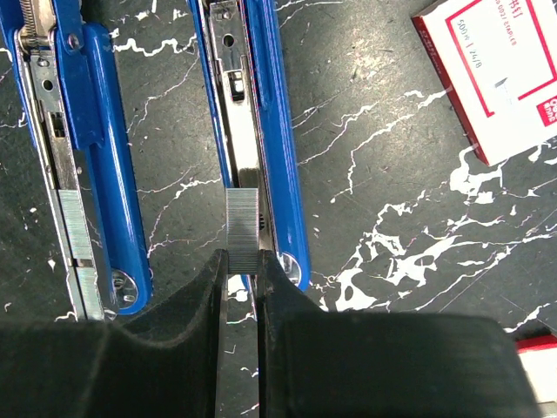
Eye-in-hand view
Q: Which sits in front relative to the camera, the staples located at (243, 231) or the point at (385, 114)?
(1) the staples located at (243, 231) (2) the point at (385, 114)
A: 1
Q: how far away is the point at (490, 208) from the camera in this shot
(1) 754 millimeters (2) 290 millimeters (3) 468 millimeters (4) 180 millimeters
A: 4
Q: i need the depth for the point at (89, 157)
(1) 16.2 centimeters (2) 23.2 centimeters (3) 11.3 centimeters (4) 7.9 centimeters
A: 1
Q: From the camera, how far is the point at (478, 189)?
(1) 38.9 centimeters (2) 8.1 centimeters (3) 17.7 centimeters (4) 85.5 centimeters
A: 3
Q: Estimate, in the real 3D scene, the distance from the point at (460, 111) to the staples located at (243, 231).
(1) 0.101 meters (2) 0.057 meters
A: 1
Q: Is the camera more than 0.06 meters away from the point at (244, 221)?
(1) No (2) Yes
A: 2
